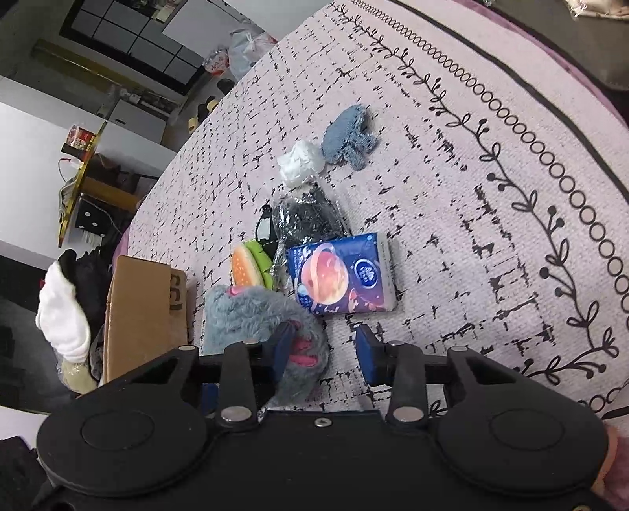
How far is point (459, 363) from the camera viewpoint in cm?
7.9

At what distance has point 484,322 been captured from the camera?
0.470 ft

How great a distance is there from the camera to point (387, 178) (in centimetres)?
22.2

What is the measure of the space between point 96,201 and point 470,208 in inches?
66.47

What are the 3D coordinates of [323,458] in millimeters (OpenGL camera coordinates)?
(0, -37, -45)

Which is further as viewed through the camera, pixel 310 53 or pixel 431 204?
pixel 310 53

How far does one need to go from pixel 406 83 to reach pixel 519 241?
0.18 meters

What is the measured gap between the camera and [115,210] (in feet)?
4.30

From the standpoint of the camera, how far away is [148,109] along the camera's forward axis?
8.011ft

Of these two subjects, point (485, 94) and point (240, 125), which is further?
point (240, 125)

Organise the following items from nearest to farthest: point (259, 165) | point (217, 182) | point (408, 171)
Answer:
point (408, 171) → point (259, 165) → point (217, 182)

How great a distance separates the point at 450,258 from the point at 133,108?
130.74 inches

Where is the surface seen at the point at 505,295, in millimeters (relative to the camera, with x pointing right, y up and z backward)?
(100, -20, -138)

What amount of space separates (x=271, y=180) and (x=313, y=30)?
30.2cm

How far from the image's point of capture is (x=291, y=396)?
0.633 feet

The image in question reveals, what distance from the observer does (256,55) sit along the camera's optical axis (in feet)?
4.02

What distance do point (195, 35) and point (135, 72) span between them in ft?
3.42

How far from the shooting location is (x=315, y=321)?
0.21 metres

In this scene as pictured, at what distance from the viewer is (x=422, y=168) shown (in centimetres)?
20.0

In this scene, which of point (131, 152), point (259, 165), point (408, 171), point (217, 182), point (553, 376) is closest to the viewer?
point (553, 376)

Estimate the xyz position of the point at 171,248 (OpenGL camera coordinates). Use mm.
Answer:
(-268, 19, -471)

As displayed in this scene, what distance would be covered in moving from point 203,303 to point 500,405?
349 mm

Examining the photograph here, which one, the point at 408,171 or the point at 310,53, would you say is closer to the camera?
the point at 408,171
